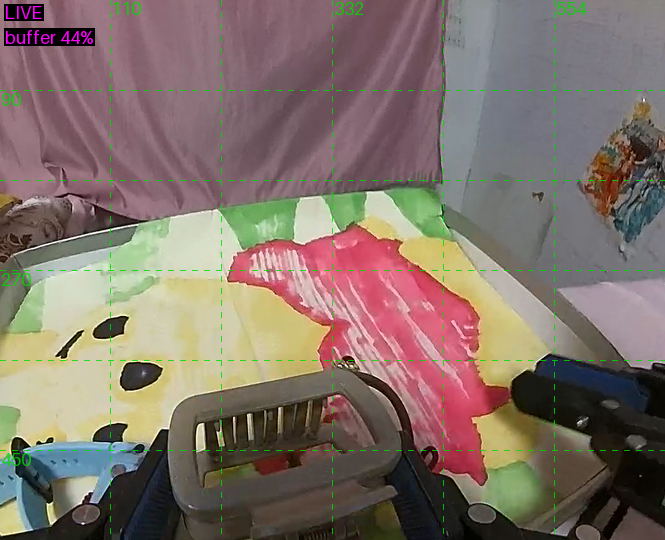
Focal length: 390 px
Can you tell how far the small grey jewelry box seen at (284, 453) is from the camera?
4.3 in
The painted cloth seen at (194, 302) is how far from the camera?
8.8 in
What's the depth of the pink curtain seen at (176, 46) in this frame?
35.3 in
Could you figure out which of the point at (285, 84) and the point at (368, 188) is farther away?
The point at (368, 188)
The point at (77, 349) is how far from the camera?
7.1 in
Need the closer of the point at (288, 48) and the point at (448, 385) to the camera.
The point at (448, 385)
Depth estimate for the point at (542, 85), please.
40.7 in
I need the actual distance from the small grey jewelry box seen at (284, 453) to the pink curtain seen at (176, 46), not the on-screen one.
44.3 in
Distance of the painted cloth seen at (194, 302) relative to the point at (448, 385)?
6.1 in
